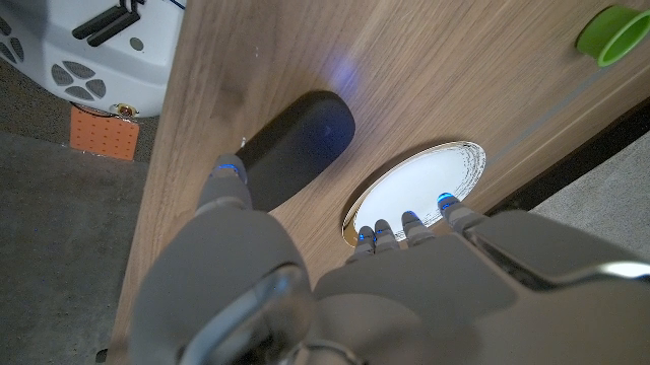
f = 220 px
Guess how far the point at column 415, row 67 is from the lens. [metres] 0.216 metres
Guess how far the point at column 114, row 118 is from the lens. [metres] 0.948 metres
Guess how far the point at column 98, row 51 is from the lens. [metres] 0.565 metres
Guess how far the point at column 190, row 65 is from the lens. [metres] 0.157 metres
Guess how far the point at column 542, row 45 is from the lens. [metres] 0.248 metres
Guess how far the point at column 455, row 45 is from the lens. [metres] 0.213 metres
